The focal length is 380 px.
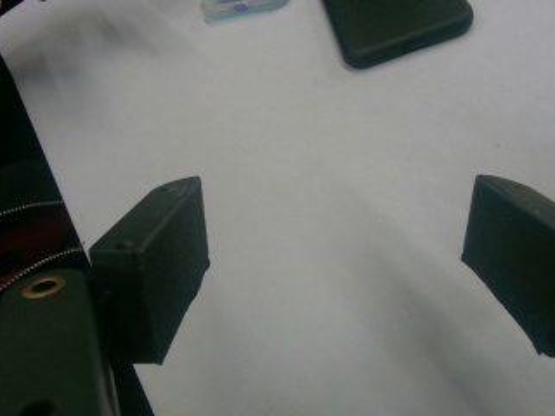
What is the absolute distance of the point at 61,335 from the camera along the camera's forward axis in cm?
5.9

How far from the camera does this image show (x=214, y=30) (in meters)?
0.300

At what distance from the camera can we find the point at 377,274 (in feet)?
0.503

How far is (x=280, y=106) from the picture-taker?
22.8cm

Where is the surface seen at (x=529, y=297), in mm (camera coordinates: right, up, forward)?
(55, -19, 77)

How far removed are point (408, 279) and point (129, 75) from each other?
0.265 metres

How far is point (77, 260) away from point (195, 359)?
0.352ft

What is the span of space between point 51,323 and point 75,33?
15.82 inches

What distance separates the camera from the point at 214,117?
0.244 m

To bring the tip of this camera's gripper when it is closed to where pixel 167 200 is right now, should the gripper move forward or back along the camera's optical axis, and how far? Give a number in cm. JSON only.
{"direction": "back", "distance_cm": 2.0}

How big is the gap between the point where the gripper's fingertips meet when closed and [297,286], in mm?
60

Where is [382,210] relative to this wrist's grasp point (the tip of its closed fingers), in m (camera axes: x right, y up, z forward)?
(0.029, 0.005, 0.057)

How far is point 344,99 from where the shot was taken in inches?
8.36

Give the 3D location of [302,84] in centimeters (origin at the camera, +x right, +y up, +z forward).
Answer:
(1.6, 7.6, 23.2)

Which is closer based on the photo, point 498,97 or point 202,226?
point 202,226

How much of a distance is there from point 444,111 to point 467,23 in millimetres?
64

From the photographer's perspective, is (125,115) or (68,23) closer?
(125,115)

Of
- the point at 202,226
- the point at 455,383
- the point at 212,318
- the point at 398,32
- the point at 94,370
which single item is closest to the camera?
the point at 94,370

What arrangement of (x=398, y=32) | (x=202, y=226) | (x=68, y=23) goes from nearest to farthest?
1. (x=202, y=226)
2. (x=398, y=32)
3. (x=68, y=23)

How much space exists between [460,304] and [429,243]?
2.7cm

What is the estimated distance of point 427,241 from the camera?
0.153m

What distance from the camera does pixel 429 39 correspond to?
0.208 m

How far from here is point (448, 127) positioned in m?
0.178

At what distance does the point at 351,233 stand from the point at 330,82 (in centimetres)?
10.4

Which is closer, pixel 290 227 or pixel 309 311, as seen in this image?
pixel 309 311

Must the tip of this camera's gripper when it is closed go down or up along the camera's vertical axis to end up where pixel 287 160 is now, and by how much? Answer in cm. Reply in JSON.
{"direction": "up", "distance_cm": 3.2}

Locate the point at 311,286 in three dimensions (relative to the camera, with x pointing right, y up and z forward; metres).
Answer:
(0.015, -0.034, 0.161)
